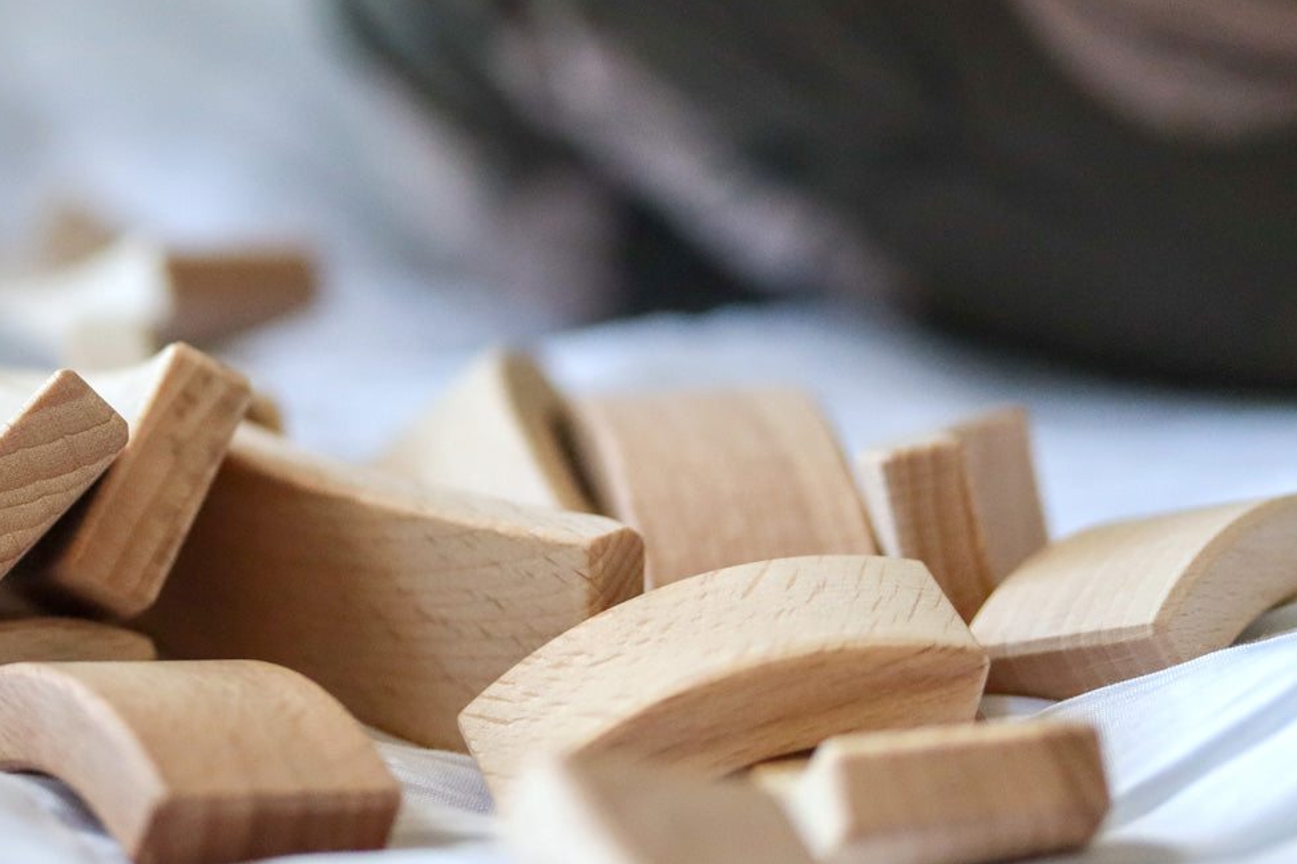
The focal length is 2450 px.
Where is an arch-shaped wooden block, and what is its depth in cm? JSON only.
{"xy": [736, 667], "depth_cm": 28.6}
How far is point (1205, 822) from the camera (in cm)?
28.5
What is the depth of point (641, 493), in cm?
36.8
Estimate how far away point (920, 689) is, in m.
0.294
